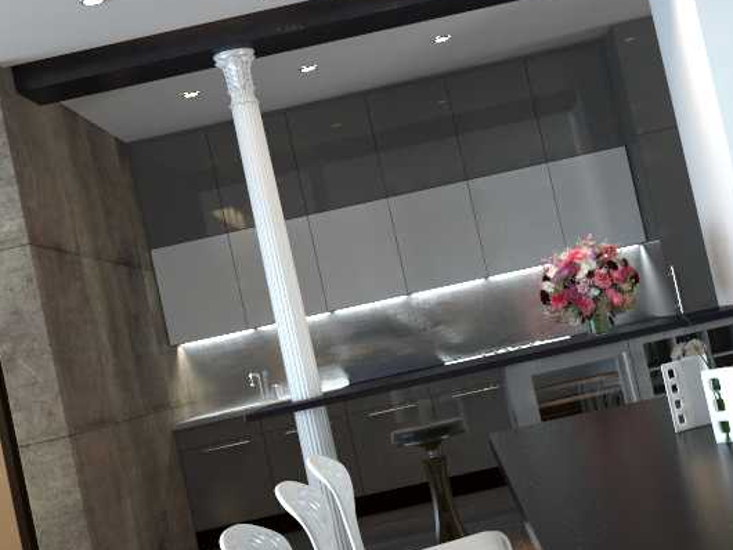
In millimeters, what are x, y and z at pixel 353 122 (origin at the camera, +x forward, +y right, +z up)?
(9032, -94, 1122)

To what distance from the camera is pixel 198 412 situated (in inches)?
369

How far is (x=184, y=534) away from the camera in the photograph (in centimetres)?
826

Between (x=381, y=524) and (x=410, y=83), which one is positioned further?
(x=410, y=83)

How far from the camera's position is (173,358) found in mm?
9111

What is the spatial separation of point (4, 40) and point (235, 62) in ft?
4.11

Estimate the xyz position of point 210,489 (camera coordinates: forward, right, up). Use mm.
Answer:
(8546, -1077, -1492)

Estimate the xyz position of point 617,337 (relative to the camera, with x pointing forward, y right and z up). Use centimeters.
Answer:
(619, 128, -32)

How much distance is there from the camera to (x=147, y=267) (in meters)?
8.92

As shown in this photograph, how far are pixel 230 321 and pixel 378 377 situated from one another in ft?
3.85

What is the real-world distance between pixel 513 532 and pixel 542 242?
2.91 meters

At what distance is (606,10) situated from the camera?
8.13 meters

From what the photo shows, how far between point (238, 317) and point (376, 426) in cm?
135

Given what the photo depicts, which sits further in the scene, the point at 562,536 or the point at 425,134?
the point at 425,134

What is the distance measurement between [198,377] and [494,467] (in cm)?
242

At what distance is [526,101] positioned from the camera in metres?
8.96

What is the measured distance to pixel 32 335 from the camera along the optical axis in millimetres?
6365

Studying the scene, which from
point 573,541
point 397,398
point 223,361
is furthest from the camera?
point 223,361

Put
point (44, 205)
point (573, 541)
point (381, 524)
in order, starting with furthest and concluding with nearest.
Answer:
1. point (381, 524)
2. point (44, 205)
3. point (573, 541)

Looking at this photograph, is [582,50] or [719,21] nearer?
[719,21]

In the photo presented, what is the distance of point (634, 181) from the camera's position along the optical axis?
8910mm

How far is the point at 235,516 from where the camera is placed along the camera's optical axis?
8525 millimetres

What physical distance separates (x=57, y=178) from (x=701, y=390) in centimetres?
478
